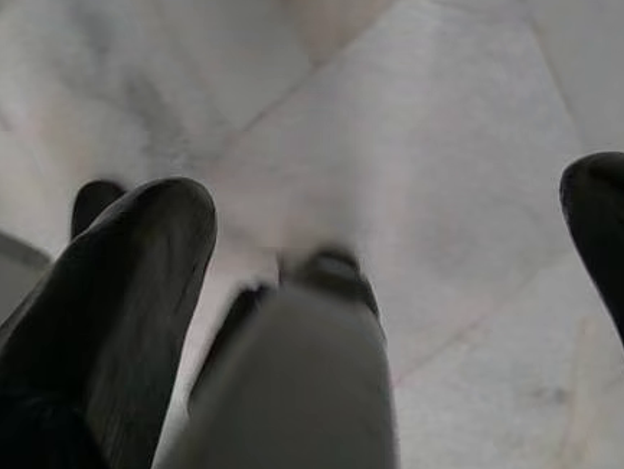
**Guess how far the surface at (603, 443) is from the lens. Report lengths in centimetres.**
65.5 centimeters.

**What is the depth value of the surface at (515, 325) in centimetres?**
63.8 centimeters.

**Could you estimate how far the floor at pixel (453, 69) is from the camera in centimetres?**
59.2 centimeters.

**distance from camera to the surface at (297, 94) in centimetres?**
59.9 centimeters.

